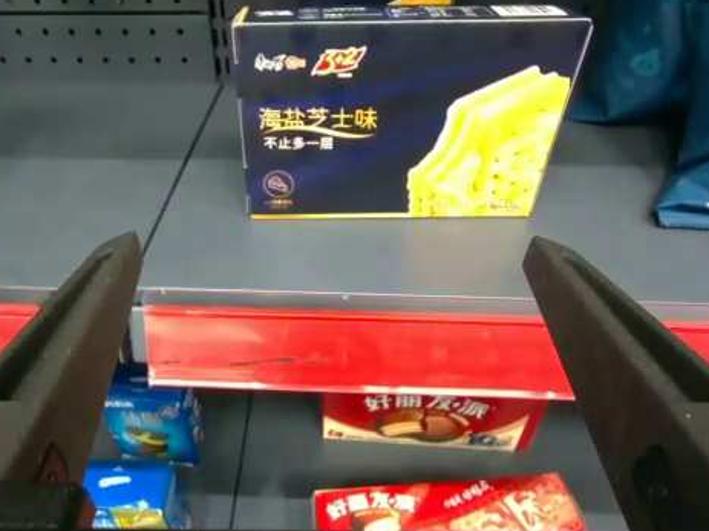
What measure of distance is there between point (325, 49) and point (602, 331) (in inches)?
7.90

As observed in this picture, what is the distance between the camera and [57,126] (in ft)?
1.212

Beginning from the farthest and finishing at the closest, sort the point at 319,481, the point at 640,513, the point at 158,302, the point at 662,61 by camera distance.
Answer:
the point at 319,481
the point at 662,61
the point at 158,302
the point at 640,513

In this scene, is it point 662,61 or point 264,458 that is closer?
point 662,61

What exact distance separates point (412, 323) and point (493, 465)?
45.6 centimetres

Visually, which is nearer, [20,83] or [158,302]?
[158,302]

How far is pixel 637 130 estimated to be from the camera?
407 millimetres

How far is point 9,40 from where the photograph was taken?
43.1cm

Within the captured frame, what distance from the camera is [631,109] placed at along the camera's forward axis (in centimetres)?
40.3

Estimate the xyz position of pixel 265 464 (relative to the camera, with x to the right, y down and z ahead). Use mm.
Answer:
(-108, 242, 598)

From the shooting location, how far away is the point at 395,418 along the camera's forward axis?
2.028 feet

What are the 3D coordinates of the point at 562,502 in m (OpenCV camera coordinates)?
(0.196, 0.226, 0.496)

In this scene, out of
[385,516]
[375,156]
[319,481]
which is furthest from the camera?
[319,481]

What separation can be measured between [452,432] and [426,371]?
41.0cm

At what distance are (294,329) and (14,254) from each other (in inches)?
6.19

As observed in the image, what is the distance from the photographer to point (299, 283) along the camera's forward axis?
9.75 inches

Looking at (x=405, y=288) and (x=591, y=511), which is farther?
(x=591, y=511)

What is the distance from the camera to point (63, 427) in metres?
0.075

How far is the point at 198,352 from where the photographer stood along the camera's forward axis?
0.807 feet

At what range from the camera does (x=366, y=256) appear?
27.0 centimetres

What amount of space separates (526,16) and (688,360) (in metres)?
0.226

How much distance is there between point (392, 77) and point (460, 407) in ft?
1.453

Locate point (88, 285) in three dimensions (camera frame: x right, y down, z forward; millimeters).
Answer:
(-54, 4, 97)
